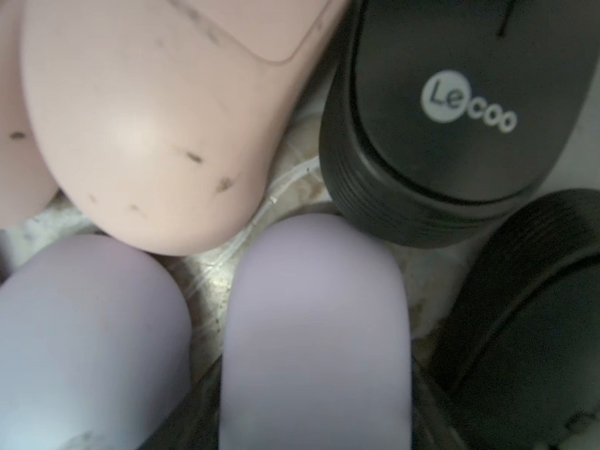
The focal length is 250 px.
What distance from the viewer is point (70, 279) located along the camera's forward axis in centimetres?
7.8

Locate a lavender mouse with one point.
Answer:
(312, 312)

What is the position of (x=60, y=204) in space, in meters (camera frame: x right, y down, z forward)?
(-0.084, -0.007, 0.094)

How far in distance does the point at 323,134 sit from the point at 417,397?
0.255 feet

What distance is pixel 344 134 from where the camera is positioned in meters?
0.06

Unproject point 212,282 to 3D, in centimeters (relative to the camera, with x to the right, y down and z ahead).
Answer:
(-3.2, 2.0, 9.5)

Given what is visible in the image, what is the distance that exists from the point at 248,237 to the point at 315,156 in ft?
0.12

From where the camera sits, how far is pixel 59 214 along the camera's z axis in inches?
3.72

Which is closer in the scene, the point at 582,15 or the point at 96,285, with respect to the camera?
the point at 582,15

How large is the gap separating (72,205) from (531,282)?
0.14 metres

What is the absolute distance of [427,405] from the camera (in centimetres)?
6.9

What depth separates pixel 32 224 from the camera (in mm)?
95

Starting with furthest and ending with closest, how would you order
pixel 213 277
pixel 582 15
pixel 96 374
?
pixel 213 277 > pixel 96 374 > pixel 582 15

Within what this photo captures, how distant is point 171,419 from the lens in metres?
0.07

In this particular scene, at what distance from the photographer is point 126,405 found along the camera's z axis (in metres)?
0.07

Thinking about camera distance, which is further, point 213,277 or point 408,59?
point 213,277

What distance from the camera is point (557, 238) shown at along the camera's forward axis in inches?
2.43

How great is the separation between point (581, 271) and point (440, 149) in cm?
4.6
